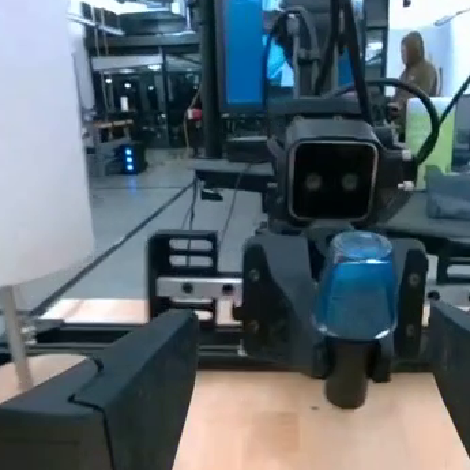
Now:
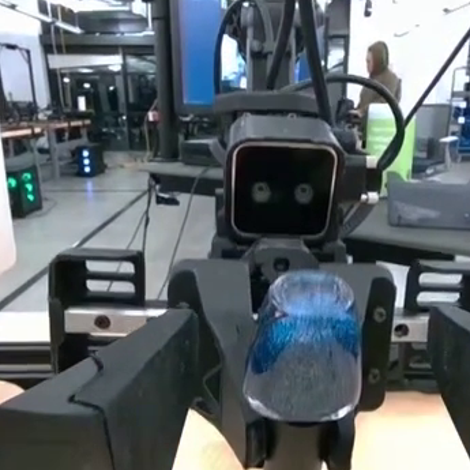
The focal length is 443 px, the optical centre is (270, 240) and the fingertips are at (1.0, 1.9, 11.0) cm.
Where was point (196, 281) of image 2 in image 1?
[265, 252]
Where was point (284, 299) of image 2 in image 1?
[343, 248]
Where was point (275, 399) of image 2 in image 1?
[336, 323]
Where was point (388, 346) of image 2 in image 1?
[422, 306]
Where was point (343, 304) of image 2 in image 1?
[385, 252]
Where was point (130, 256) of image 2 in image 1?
[207, 235]
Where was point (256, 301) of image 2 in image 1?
[315, 269]
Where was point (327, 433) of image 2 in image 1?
[372, 355]
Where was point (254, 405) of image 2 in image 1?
[320, 329]
